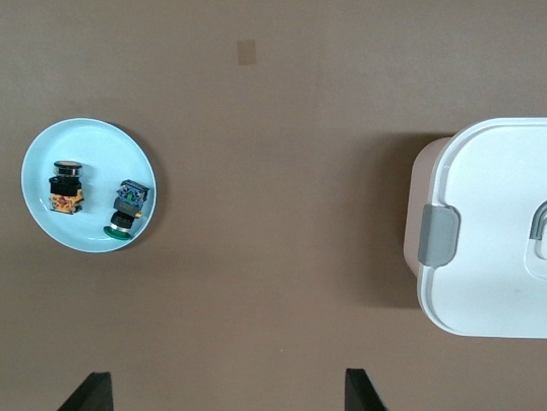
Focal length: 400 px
[request] How far apart are the jaw tips and the orange switch at (68, 185)? Give it in inches.
[reply] About 17.7 in.
[request] For the next grasp on the blue-green switch at (128, 207), shift left or shift right?
[reply] Left!
[request] How far must the end effector move forward until its tips are level with the blue-green switch at (128, 207)? Give it in inches.
[reply] Roughly 14.7 in ahead of the tips.
